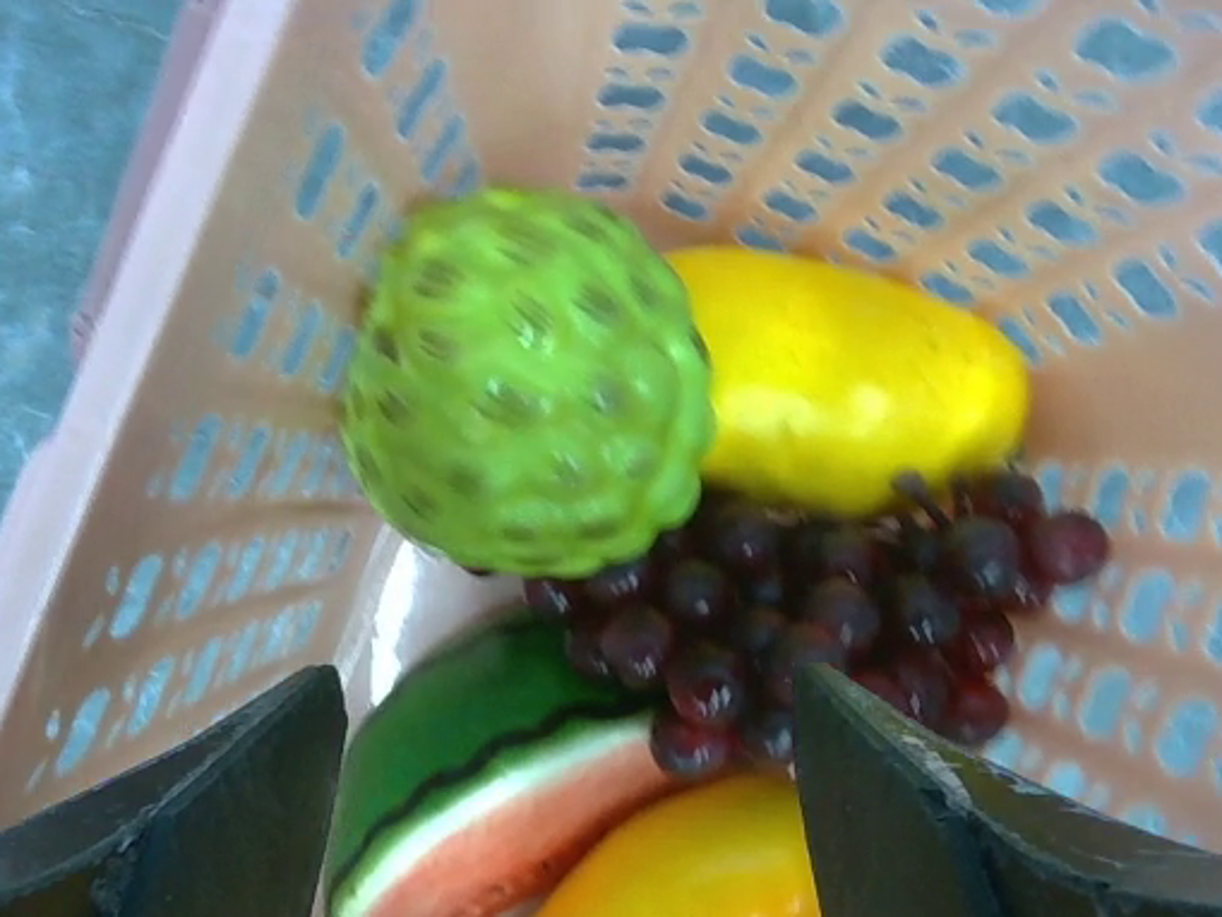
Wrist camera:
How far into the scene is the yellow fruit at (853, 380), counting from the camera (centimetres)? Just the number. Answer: 21.3
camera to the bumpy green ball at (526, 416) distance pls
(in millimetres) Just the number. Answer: 157
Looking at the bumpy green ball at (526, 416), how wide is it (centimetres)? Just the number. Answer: 6.6
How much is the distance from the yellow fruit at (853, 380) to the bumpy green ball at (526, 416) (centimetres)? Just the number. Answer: 9.2
